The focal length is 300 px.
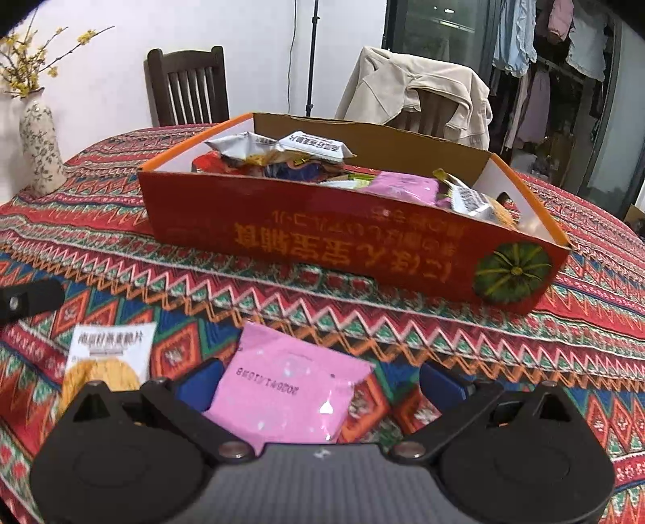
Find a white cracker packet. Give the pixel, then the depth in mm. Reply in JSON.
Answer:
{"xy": [107, 359], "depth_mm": 138}

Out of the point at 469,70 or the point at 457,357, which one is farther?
the point at 469,70

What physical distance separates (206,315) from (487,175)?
347 millimetres

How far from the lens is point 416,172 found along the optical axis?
35.4 cm

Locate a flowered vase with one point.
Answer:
(40, 150)

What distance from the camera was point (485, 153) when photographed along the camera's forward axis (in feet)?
1.026

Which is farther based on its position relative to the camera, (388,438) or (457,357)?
(457,357)

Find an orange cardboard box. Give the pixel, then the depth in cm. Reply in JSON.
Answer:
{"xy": [315, 237], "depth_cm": 19.4}

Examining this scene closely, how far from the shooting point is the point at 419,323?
0.190 meters

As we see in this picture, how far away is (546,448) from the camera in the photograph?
1.76 inches

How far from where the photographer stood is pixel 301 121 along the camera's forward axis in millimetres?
341

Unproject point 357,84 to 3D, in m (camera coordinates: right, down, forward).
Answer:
(0.123, -0.754, 0.898)

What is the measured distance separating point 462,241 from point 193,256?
197 mm

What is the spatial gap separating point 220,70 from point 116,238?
0.995 metres

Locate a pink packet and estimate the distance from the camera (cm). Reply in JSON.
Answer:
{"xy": [286, 387], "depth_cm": 12.2}

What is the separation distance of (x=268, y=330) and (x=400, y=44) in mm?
1965

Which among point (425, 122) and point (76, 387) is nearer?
point (76, 387)

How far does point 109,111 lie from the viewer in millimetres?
502

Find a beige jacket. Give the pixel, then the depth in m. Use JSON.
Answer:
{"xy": [415, 96], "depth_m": 0.875}

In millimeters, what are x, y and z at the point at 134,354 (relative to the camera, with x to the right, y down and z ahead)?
(-110, 37, 146)

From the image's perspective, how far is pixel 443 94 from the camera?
83.0 centimetres

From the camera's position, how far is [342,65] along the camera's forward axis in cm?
135.2
